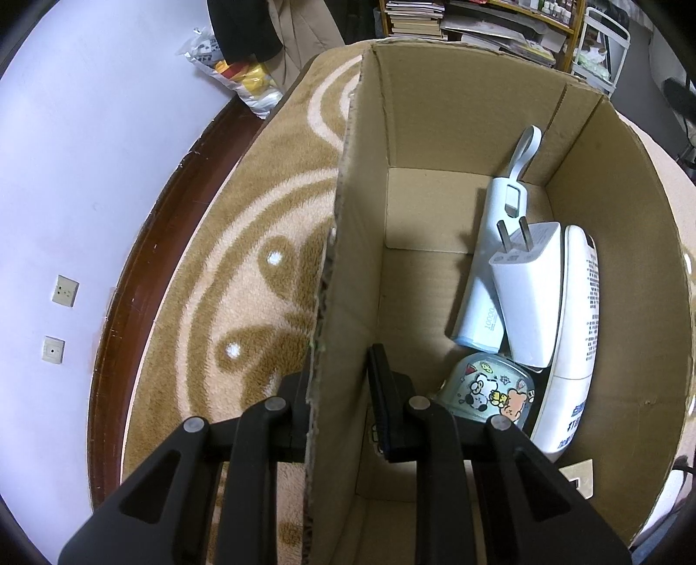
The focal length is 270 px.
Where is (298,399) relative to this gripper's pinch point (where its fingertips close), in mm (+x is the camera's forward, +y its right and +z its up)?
(-46, -15, -4)

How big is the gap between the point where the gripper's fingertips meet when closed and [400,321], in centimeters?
4.4

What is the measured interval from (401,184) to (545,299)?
4.98 inches

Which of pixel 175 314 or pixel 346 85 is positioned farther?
pixel 346 85

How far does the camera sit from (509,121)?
0.115 meters

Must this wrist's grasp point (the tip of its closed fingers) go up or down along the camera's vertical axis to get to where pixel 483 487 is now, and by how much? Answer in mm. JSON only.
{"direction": "down", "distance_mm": 24}

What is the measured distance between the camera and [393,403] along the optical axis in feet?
0.262

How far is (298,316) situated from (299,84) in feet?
1.050

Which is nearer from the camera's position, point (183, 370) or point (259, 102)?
point (183, 370)

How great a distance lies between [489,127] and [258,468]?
0.635 feet

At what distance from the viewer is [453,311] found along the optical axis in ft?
0.496

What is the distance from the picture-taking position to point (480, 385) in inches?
4.56

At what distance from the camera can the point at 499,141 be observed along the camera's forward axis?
13.3 centimetres

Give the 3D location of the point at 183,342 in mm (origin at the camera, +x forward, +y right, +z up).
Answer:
(196, -138, -50)

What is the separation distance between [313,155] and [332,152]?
0.68 inches

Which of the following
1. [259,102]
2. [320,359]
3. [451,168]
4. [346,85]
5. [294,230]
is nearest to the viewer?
[320,359]

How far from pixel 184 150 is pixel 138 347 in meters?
0.737

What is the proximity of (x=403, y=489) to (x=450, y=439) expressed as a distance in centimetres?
10.7

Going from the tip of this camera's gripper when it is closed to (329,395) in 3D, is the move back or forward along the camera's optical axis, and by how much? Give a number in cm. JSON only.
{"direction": "back", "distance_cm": 6.2}

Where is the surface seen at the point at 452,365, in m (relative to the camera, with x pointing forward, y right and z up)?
(0.142, 0.063, -0.047)

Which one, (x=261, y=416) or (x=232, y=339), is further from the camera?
(x=232, y=339)

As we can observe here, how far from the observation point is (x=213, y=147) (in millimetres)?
875

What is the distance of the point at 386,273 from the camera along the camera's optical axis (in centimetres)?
16.5

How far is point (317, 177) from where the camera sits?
0.708 ft

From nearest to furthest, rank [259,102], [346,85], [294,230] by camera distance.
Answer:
1. [294,230]
2. [346,85]
3. [259,102]

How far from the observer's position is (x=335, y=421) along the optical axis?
0.075 m

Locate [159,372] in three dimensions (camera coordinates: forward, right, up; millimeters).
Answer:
(192, -168, -80)
